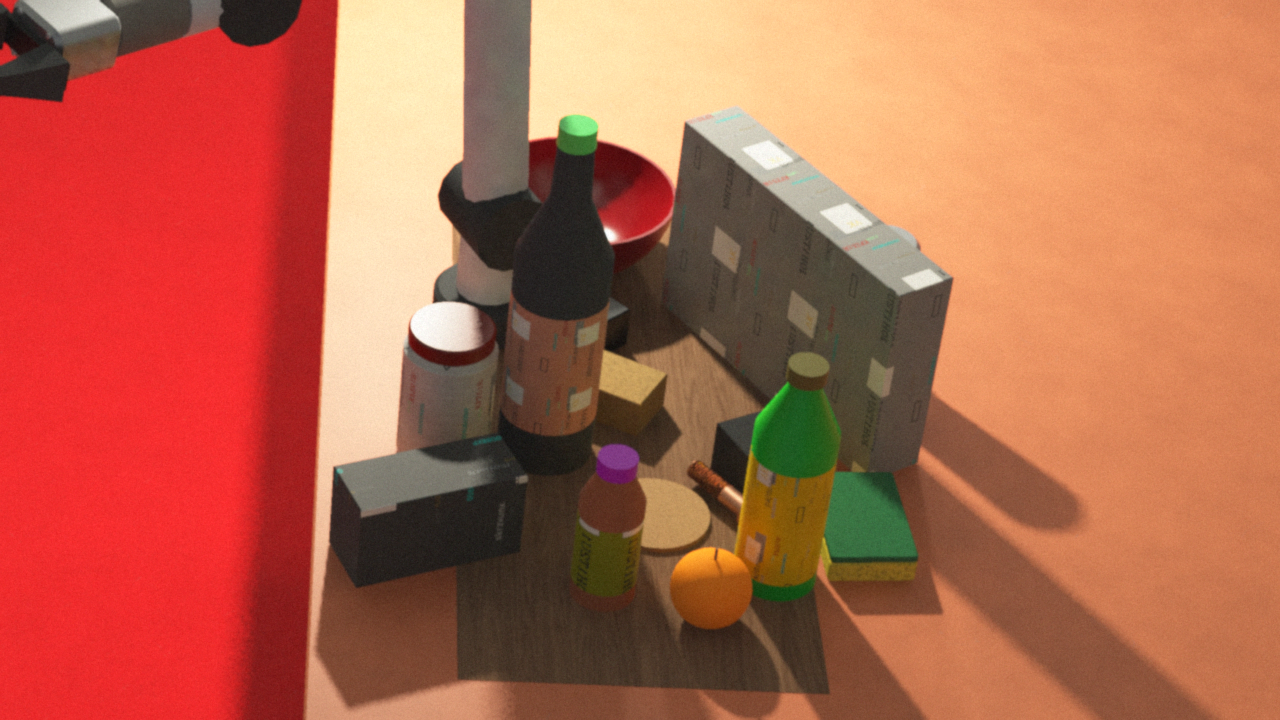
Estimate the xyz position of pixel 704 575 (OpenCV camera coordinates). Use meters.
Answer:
(0.047, 0.158, 2.316)

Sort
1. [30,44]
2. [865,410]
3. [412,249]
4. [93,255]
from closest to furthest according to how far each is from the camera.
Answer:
[30,44], [865,410], [412,249], [93,255]

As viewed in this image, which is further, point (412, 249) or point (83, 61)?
point (412, 249)

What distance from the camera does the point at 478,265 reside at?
257.4 centimetres

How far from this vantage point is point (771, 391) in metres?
2.584

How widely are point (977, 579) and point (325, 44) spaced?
204.0 cm

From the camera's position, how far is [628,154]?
2.752 meters

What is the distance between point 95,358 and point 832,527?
4.754 ft

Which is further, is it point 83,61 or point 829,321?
point 829,321

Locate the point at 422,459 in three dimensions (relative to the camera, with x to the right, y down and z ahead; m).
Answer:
(-0.162, 0.074, 2.357)

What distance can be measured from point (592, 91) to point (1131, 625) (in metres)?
0.825

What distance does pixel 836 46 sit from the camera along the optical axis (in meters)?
3.067

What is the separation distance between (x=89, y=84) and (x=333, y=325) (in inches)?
63.34

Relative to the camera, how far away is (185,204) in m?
3.914

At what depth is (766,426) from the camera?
2311mm

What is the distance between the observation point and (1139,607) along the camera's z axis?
2.422 meters

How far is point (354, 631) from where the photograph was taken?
230.7 centimetres
